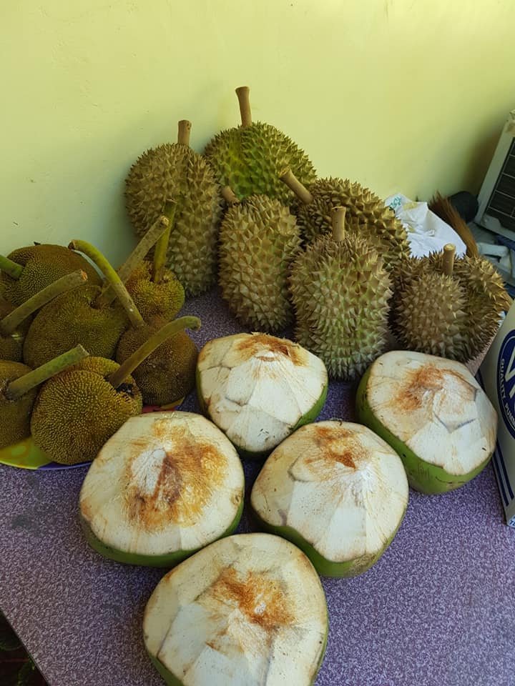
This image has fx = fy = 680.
How long would the durian fruit @ <341, 300> be if I held it up to a ruler?
A) 372 mm
B) 160 mm
C) 568 mm
D) 244 mm
D) 244 mm
Planning a pinch grasp on the durian fruit @ <341, 300>: how wide is it?
A) 424 mm
B) 137 mm
C) 241 mm
B) 137 mm
How wide must the gripper open to fit around the spiky durian husk @ <189, 209>?
A) 96 mm
B) 143 mm
B) 143 mm
please estimate depth for the durian fruit @ <341, 300>
A) 1521 mm
B) 2404 mm
C) 609 mm
D) 962 mm
D) 962 mm
What's the straight distance from the durian fruit @ <341, 300> over to the spiky durian husk @ <189, 209>?
A) 194 mm
B) 129 mm
C) 86 mm
D) 293 mm
D) 293 mm
